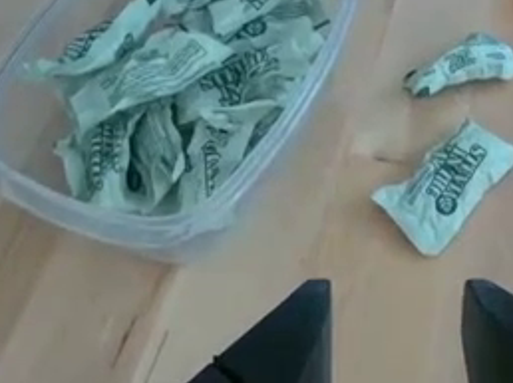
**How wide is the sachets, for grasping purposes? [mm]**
28

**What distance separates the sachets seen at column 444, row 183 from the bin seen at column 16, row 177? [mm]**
153

